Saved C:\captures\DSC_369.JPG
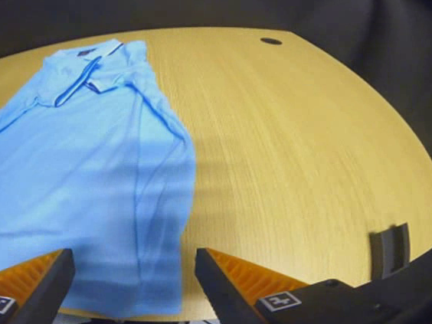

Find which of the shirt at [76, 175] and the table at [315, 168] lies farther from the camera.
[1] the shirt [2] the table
[2] the table
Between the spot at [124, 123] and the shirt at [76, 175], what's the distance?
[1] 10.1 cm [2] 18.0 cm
[1] 10.1 cm
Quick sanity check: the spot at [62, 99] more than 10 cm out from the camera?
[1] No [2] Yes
[2] Yes
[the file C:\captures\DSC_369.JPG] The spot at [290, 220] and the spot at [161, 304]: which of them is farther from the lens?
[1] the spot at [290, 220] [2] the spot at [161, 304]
[1] the spot at [290, 220]
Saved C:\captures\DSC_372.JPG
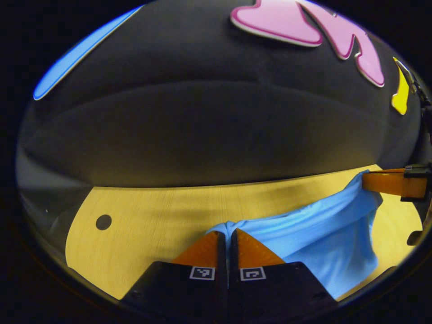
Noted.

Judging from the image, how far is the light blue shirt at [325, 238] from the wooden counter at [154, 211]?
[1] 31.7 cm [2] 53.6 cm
[1] 31.7 cm
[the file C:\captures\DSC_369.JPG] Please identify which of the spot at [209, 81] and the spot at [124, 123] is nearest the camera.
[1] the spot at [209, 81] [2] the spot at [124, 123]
[2] the spot at [124, 123]
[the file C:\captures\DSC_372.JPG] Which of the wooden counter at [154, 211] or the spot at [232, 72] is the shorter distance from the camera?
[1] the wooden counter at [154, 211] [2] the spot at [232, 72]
[2] the spot at [232, 72]
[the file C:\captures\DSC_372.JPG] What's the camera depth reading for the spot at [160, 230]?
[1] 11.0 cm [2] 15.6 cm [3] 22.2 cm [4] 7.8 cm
[3] 22.2 cm
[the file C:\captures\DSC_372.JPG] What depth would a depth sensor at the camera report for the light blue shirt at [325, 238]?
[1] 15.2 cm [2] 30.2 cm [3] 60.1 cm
[1] 15.2 cm
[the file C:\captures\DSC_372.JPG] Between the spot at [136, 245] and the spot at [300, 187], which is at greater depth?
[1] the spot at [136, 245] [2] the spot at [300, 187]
[2] the spot at [300, 187]
